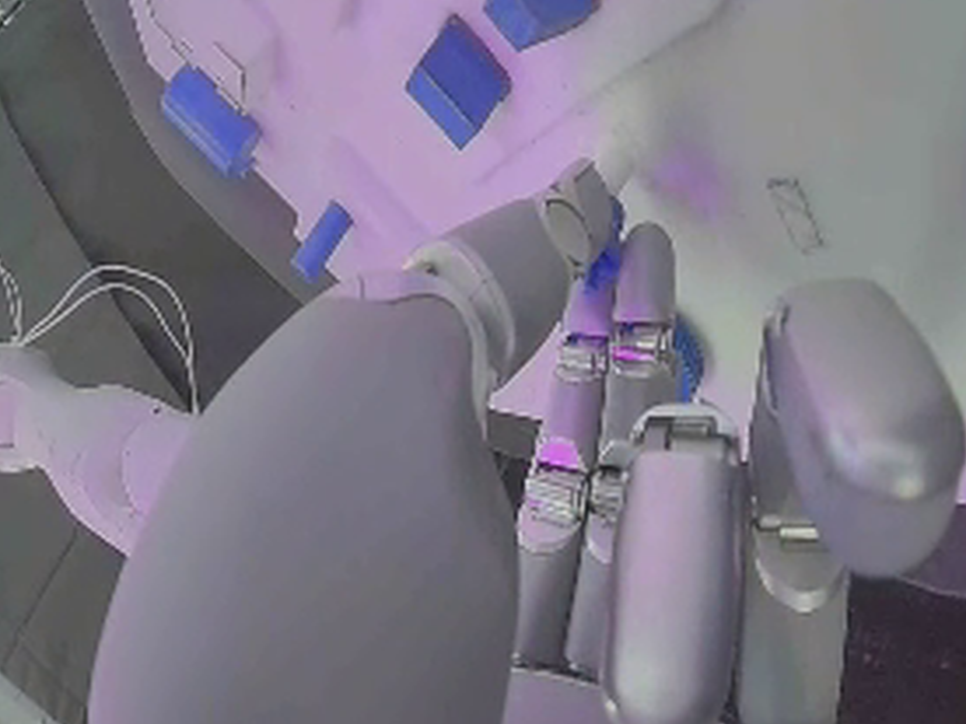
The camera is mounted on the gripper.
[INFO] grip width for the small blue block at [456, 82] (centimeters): 2.0
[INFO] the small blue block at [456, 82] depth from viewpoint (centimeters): 11.0
